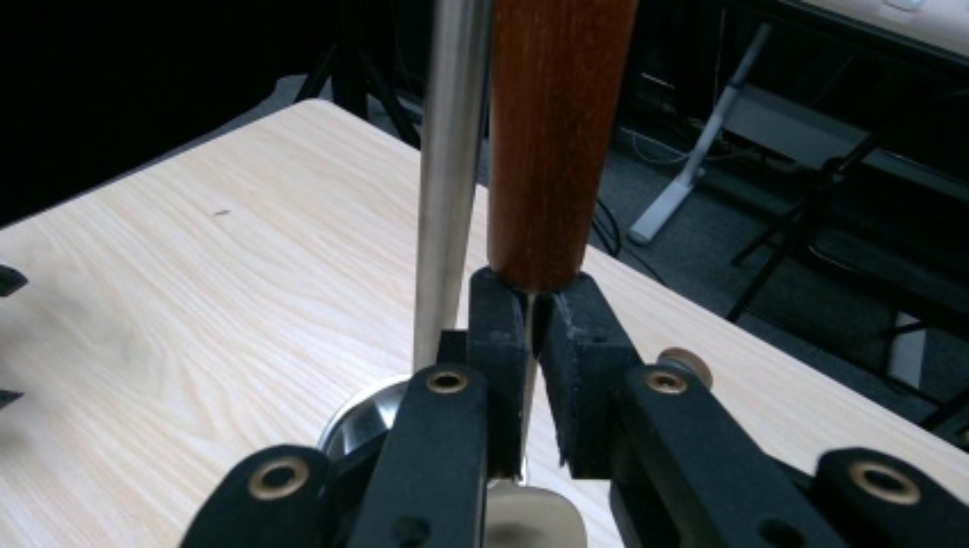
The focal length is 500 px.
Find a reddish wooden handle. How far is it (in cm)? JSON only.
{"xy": [561, 39], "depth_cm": 6.9}
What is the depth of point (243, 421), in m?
0.356
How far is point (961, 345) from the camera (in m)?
1.603
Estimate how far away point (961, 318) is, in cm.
90.6
